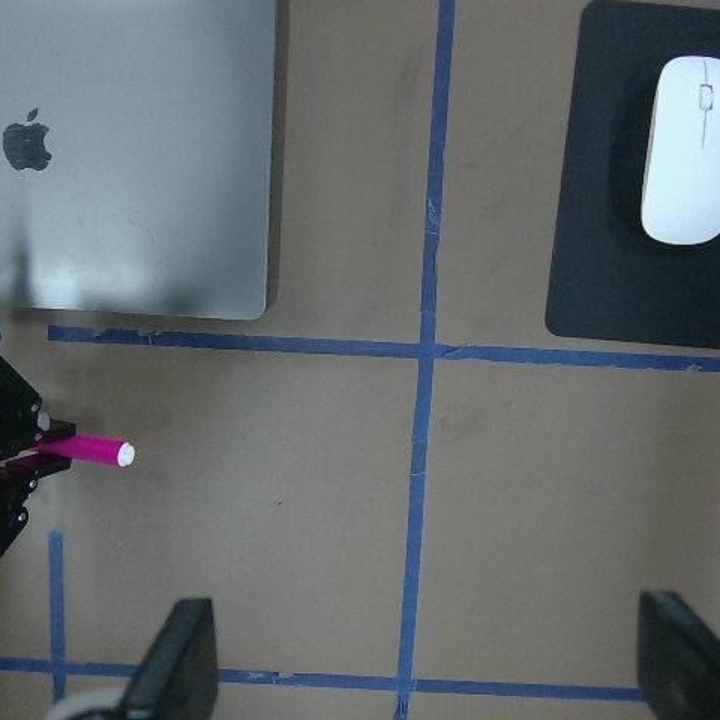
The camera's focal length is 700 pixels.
the mouse left-right offset from the gripper axis: right: 19 cm
fingers to the mouse forward along the approach axis: 28 cm
